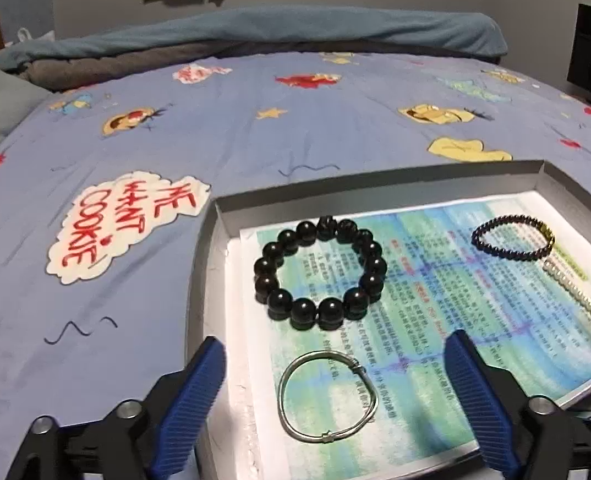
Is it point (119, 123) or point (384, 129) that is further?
point (119, 123)

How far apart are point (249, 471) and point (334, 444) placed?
0.130 ft

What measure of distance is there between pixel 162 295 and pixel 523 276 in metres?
0.241

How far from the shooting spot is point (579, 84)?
106.9 cm

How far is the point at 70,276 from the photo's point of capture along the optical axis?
21.8cm

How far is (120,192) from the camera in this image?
30.4 centimetres

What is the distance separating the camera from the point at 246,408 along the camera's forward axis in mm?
146

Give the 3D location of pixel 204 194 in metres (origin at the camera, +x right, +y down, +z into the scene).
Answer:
(-0.081, -0.041, 0.294)

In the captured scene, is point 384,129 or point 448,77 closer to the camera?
point 384,129

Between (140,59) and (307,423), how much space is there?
1034mm

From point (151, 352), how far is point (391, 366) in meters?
0.131

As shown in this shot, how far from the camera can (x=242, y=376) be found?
0.160 m

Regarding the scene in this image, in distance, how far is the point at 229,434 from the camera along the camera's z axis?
5.29 inches

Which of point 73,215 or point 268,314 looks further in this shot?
point 73,215

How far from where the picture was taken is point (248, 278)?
213 millimetres

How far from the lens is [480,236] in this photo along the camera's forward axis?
8.89 inches

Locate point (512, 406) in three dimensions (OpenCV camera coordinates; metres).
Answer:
(0.052, 0.041, 0.063)

